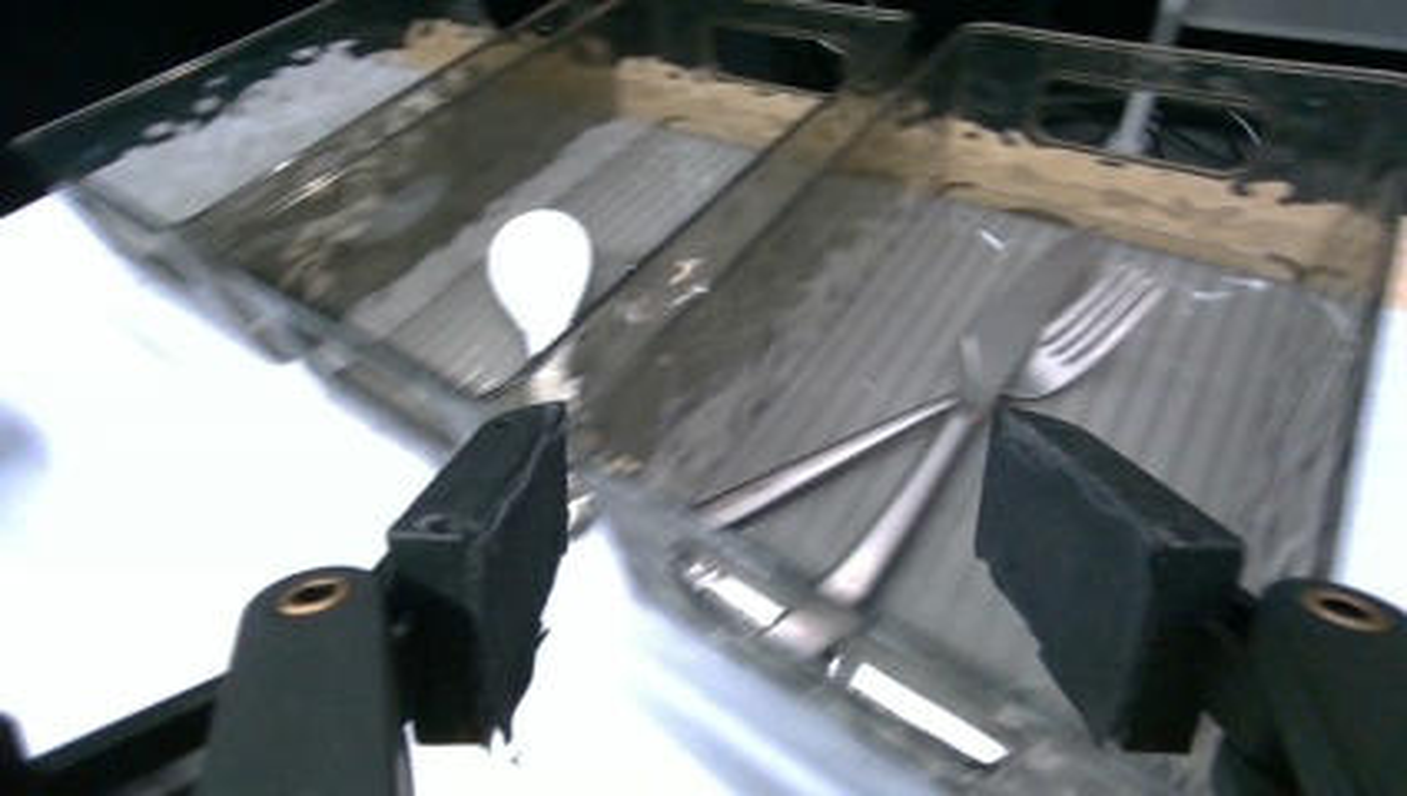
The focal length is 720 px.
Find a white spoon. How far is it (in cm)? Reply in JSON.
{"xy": [539, 250], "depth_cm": 32.4}
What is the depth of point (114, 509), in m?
0.285
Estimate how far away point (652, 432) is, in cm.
23.5
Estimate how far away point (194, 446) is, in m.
0.302
